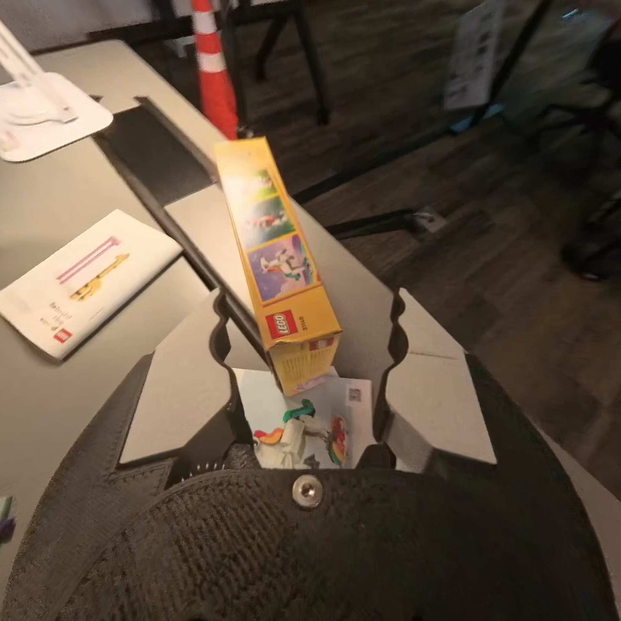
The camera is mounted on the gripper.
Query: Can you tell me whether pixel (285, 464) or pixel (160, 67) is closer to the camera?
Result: Pixel (285, 464)
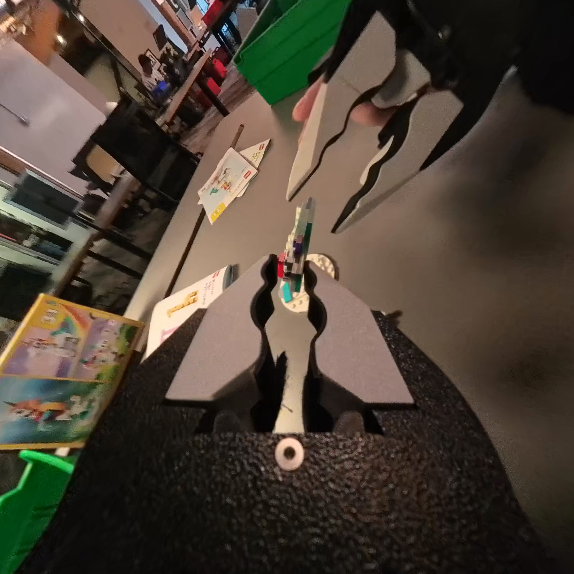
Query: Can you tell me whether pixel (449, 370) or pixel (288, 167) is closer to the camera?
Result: Pixel (449, 370)
